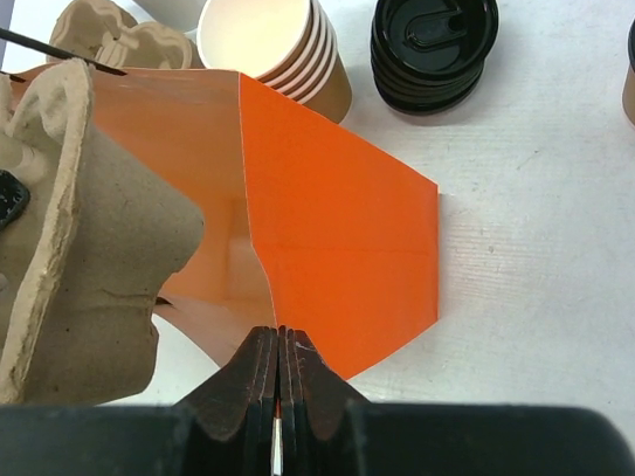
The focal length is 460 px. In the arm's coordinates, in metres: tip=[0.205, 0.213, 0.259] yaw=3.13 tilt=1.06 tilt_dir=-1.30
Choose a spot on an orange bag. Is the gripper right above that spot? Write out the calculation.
Orange bag: at (321, 245)
Spot straight below the gripper: (301, 319)
Gap right in the picture ≈ 0.002 m
Gap up in the picture ≈ 0.030 m
Picture right, in the arm's axes = (cos(yaw), sin(yaw)) = (cos(3.13), sin(3.13)) = (-1.000, 0.012)
Picture up, in the arm's axes = (-sin(yaw), cos(yaw)) = (-0.012, -1.000)
Move = gap right × picture right + gap up × picture up = 0.002 × (-1.000, 0.012) + 0.030 × (-0.012, -1.000) = (-0.002, -0.030) m
Target = tip + move = (0.205, 0.213) + (-0.002, -0.030) = (0.203, 0.183) m
Distance to move = √((-0.002)² + (-0.030)²) = 0.030 m
Lined up (within 0.02 m)? 0.030 ≥ 0.02, so no
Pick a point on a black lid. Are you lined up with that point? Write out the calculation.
Black lid: at (437, 28)
Spot straight below the gripper: (301, 319)
Gap right in the picture ≈ 0.034 m
Gap up in the picture ≈ 0.220 m
Picture right, in the arm's axes = (cos(yaw), sin(yaw)) = (cos(3.13), sin(3.13)) = (-1.000, 0.012)
Picture up, in the arm's axes = (-sin(yaw), cos(yaw)) = (-0.012, -1.000)
Move = gap right × picture right + gap up × picture up = 0.034 × (-1.000, 0.012) + 0.220 × (-0.012, -1.000) = (-0.037, -0.220) m
Target = tip + move = (0.205, 0.213) + (-0.037, -0.220) = (0.168, -0.007) m
Distance to move = √((-0.037)² + (-0.220)²) = 0.223 m
Lined up (within 0.02 m)? 0.223 ≥ 0.02, so no
